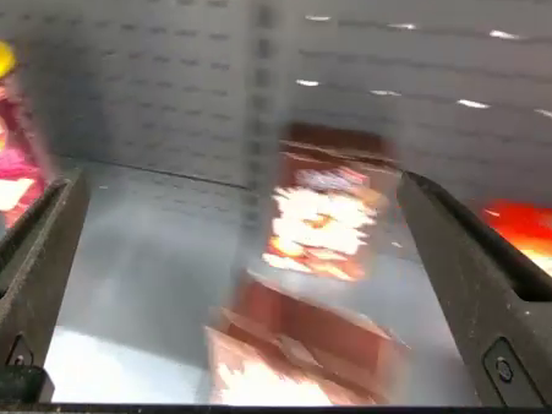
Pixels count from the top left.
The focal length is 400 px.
> Test: the brown biscuit box at 333,197 width greater than 0.04 m? Yes or no?
Yes.
> So how long's the brown biscuit box at 333,197 in metres? Round it.
0.14
